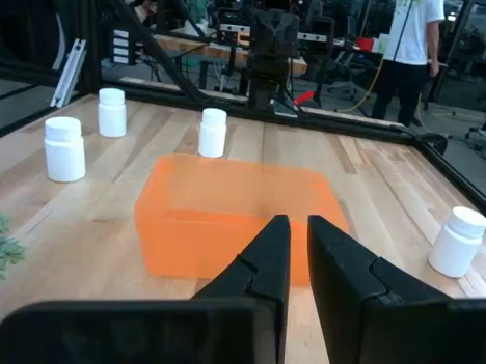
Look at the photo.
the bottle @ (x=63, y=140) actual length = 7.6 cm
